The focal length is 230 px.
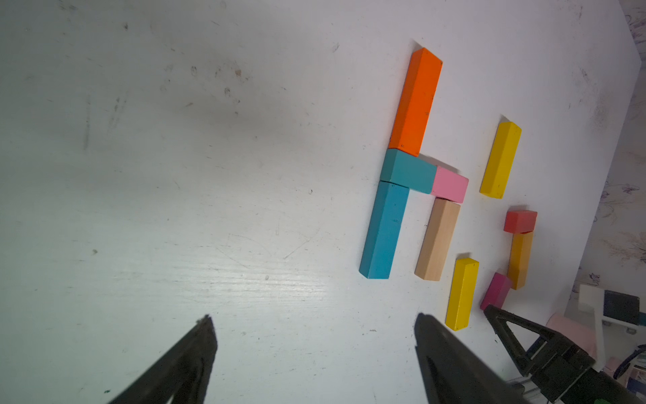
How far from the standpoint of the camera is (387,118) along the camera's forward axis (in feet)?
0.704

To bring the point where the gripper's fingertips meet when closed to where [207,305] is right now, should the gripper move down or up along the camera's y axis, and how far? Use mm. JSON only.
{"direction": "down", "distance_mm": 25}

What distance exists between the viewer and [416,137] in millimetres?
219

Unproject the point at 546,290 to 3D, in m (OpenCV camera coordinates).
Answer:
(0.461, 0.174, 0.457)

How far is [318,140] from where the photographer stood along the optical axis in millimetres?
188

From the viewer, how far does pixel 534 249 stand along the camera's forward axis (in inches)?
15.83

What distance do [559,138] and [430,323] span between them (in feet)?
1.585

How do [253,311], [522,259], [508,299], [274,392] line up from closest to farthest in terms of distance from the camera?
[253,311]
[274,392]
[522,259]
[508,299]

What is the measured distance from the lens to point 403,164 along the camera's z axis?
8.49 inches

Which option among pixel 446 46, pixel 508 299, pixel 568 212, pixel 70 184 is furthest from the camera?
pixel 568 212

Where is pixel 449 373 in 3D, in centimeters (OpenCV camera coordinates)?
(4.3, 5.4, 7.4)

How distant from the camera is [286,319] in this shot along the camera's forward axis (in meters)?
0.202

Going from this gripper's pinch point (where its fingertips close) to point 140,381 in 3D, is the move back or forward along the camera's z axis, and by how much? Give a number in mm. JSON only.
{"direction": "back", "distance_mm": 32}

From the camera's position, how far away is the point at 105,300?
5.64 inches

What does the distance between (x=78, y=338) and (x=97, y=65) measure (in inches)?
6.06

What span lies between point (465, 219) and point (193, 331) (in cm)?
31.7

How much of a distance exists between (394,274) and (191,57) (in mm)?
256

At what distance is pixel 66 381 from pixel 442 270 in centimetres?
35.2

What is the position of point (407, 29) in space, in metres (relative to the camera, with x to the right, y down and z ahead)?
(0.081, -0.147, 0.209)

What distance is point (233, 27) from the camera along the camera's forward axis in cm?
15.0

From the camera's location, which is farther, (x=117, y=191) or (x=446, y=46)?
(x=446, y=46)

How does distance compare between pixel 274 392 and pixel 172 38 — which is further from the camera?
pixel 274 392

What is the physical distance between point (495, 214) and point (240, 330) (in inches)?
14.10

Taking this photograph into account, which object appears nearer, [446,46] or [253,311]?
[253,311]

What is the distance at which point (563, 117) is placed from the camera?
1.229 feet

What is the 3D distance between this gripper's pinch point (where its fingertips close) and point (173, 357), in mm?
52

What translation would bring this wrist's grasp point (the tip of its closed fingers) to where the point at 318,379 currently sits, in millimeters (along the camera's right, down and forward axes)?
(-1, 122, 134)
